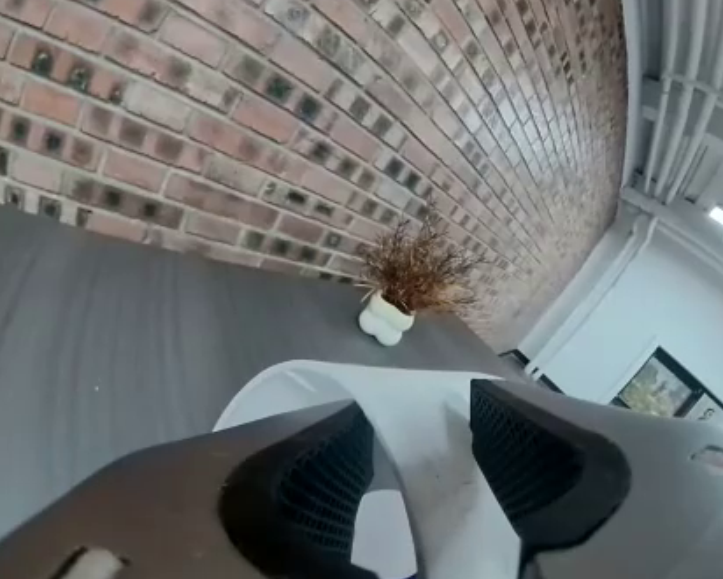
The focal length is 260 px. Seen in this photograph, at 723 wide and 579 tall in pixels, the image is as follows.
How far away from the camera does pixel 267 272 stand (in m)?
0.507

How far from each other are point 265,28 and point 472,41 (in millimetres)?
484

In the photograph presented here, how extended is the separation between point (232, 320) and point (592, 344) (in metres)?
3.477

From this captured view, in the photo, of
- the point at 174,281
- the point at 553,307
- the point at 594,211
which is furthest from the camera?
the point at 553,307

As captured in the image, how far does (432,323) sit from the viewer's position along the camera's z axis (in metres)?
0.743

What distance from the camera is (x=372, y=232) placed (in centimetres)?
73.3

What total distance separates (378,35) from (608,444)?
631 millimetres

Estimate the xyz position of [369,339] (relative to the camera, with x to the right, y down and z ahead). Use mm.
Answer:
(14, 98, 521)

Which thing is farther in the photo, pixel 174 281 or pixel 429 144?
pixel 429 144

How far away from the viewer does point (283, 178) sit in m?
0.523

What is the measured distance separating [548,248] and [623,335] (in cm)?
192.3

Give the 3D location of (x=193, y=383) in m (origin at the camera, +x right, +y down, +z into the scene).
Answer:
(-0.181, 0.103, 0.270)

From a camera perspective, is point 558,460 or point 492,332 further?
point 492,332

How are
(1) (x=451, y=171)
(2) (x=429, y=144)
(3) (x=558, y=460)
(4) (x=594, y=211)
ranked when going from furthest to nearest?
(4) (x=594, y=211) > (1) (x=451, y=171) > (2) (x=429, y=144) > (3) (x=558, y=460)

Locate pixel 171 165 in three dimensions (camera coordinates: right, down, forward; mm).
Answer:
(-351, -206, 410)

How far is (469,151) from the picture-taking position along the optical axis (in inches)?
26.84

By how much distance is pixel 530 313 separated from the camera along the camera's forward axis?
237.3 centimetres

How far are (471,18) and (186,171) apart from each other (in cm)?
70.5

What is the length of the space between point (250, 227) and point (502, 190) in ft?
2.897

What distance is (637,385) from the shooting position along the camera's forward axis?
2019mm

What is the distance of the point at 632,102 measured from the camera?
0.874 metres

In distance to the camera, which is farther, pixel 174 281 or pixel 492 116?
pixel 492 116

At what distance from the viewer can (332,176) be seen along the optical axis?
56.9 centimetres
